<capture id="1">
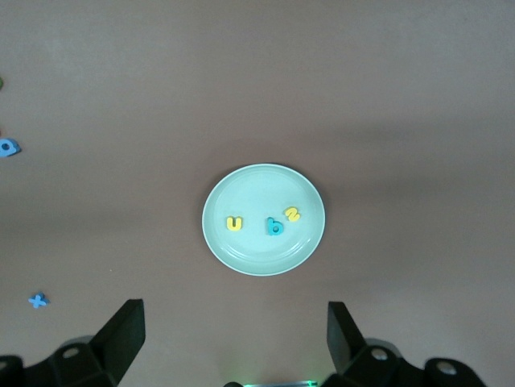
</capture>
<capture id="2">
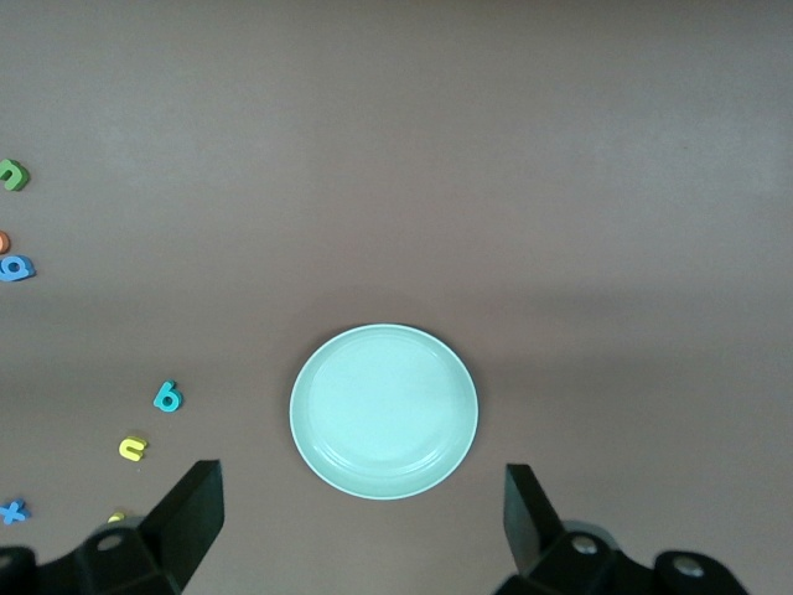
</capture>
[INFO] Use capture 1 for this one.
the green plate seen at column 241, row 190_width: 7.8 inches
